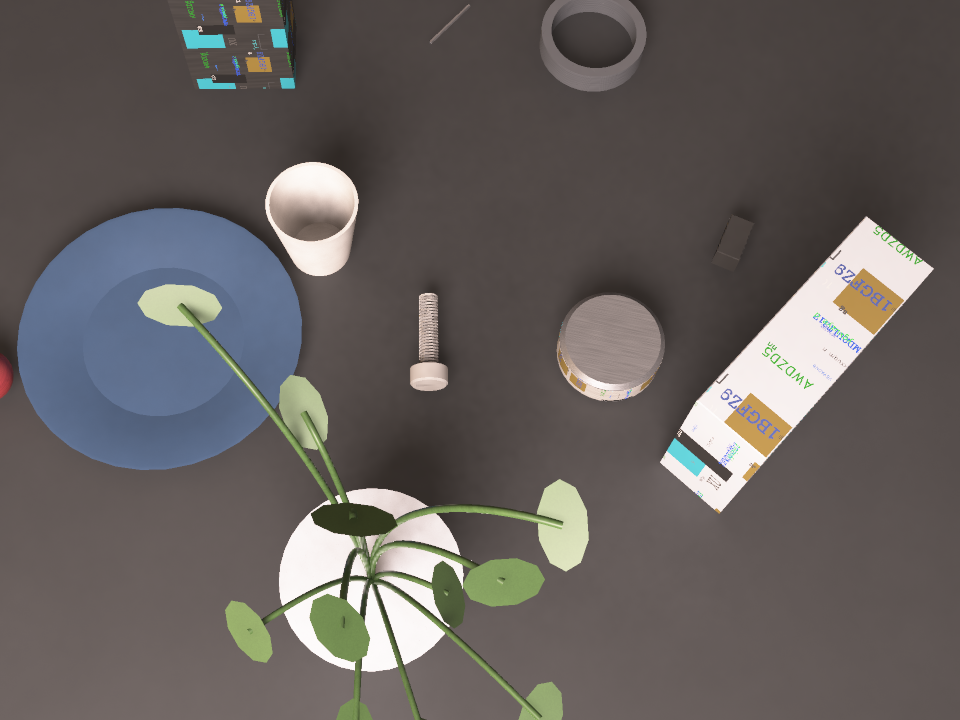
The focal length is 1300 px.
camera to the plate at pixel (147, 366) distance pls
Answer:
about 105.1 centimeters
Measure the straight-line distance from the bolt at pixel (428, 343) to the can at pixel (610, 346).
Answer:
about 14.6 centimeters
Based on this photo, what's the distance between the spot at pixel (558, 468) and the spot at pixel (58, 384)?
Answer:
about 40.4 centimeters
